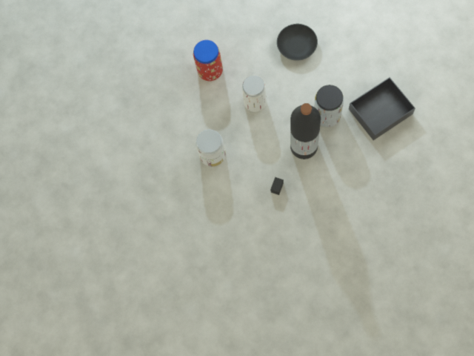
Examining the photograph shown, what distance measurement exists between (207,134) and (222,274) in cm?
42.6

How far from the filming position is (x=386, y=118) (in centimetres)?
233.9

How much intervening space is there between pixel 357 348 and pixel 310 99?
2.619 feet

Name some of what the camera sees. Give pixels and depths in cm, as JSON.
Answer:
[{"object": "block", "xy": [277, 185], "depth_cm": 226.0}]

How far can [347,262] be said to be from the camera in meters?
2.211

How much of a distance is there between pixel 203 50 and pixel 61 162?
58.5 cm

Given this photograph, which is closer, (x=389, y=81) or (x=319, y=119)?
(x=319, y=119)

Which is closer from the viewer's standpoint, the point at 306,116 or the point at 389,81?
the point at 306,116

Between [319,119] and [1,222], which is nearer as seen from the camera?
[319,119]

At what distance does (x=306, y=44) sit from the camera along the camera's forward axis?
243.6 centimetres

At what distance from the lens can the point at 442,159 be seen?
2289 mm

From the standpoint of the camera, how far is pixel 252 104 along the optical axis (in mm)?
2313

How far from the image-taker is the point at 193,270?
7.332 feet

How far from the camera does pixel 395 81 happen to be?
2.379 m

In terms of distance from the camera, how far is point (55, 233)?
7.543 feet

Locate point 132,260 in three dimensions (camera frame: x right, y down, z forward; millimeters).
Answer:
(-321, 255, 2257)

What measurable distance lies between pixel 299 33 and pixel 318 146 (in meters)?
0.402

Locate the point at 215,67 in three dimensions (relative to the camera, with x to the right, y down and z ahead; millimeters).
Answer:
(-68, -352, 2344)
